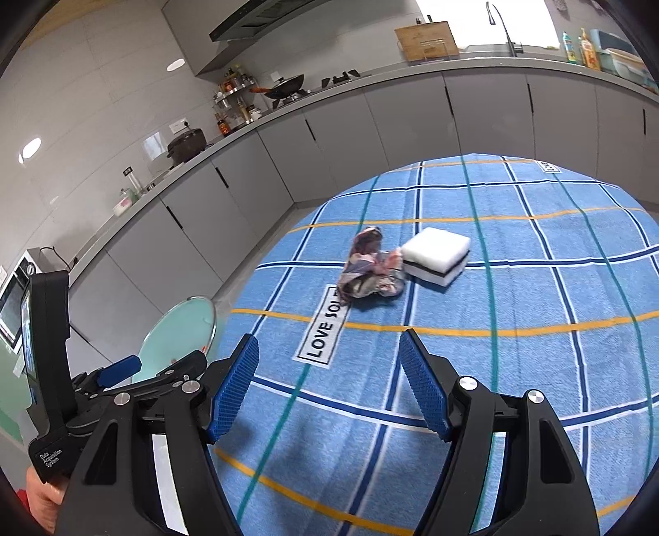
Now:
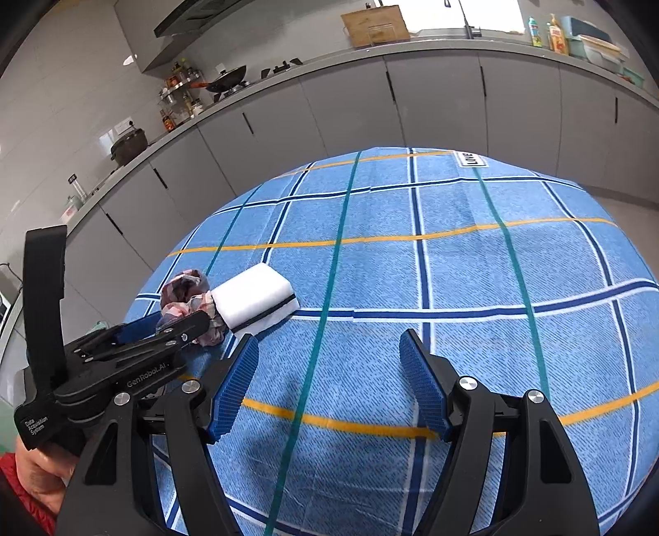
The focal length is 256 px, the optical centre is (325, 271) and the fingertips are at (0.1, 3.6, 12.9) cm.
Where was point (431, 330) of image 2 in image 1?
[558, 272]
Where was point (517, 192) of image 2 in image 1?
[585, 191]
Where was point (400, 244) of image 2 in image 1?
[521, 221]
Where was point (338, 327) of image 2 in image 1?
[501, 272]
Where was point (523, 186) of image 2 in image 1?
[588, 187]
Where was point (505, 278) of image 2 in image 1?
[589, 242]
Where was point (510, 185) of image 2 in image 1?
[579, 186]
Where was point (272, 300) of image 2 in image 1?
[458, 250]
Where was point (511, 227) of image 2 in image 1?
[587, 212]
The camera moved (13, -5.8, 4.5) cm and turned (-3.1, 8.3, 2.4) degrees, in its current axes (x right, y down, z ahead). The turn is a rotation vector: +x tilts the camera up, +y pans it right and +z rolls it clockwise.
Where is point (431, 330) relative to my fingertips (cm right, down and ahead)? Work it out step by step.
In image 1: (558, 272)
Lens distortion: too large to triangulate
Estimated depth ≈ 15.5 cm
Right of the camera ≈ 7.0 cm
Down from the camera ≈ 3.8 cm
From the fingertips = (right, down, depth) − fingertips = (7.0, 3.8, 15.5) − (0.1, 3.6, 12.9) = (6.9, 0.2, 2.6) cm
Between the fingers? no
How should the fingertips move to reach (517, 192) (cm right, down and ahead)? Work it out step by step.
In image 1: (585, 191)
Lens distortion: too large to triangulate
Estimated depth ≈ 19.5 cm
Right of the camera ≈ 19.5 cm
Down from the camera ≈ -8.0 cm
From the fingertips = (right, down, depth) − fingertips = (19.5, -8.0, 19.5) − (0.1, 3.6, 12.9) = (19.4, -11.6, 6.6) cm
Between the fingers? no
